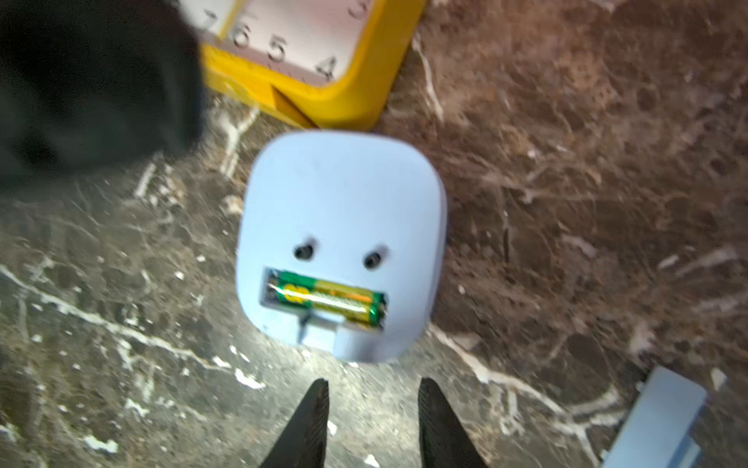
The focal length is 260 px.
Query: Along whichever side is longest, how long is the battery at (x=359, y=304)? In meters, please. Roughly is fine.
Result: 0.06 meters
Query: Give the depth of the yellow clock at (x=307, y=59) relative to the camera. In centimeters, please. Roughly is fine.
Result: 12 centimeters
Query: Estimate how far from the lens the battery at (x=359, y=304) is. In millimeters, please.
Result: 109 millimeters
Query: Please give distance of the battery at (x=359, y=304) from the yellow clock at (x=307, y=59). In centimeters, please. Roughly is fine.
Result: 11 centimeters
